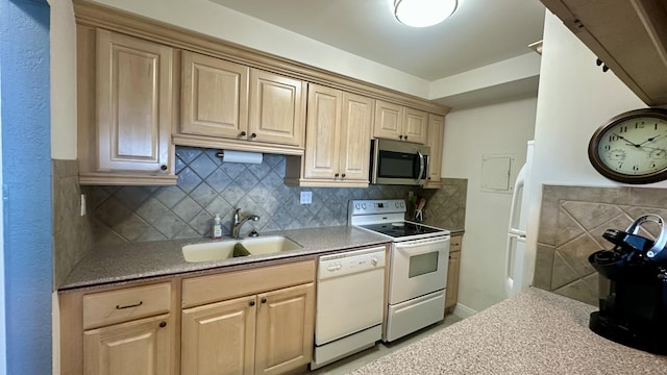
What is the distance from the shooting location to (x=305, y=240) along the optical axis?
215 cm

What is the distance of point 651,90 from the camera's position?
0.90 metres

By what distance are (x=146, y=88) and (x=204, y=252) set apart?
1.10m

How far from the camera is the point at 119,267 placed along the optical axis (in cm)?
140

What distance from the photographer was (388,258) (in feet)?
7.52

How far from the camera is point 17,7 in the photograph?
934 millimetres

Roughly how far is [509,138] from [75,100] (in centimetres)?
317

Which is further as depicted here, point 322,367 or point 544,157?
point 322,367

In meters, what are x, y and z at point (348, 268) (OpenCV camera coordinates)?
(0.11, 0.60, 2.05)

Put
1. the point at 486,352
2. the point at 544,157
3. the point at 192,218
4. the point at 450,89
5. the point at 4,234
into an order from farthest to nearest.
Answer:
the point at 450,89 > the point at 192,218 > the point at 544,157 > the point at 4,234 > the point at 486,352

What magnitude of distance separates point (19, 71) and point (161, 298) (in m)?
1.09

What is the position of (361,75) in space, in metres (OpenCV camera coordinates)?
(0.23, -0.95, 2.33)

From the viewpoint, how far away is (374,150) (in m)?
2.51

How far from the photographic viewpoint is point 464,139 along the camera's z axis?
115 inches

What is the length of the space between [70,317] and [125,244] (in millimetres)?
631

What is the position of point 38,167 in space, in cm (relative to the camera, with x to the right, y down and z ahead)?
(-106, -7, 100)

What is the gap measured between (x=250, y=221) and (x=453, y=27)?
201 centimetres

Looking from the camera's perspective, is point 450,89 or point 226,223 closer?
point 226,223

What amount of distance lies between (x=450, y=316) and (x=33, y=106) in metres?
3.48

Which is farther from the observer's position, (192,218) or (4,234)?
(192,218)

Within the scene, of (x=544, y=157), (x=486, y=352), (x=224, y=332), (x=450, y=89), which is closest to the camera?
(x=486, y=352)

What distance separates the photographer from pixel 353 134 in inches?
95.0

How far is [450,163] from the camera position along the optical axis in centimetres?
306
